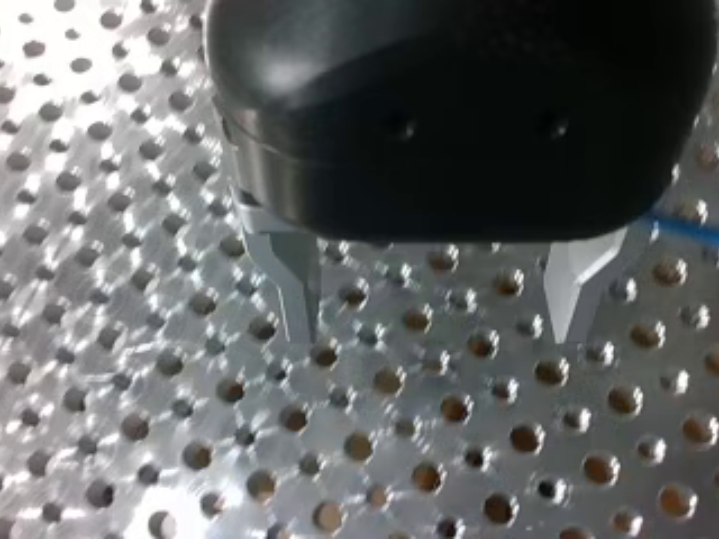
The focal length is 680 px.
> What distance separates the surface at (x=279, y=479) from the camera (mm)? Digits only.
183
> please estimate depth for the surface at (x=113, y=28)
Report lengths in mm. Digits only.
243
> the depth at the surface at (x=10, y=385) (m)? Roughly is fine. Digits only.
0.20
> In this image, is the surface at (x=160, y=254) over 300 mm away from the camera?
no
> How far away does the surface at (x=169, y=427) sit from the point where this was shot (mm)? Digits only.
191
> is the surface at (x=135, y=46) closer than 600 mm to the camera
yes
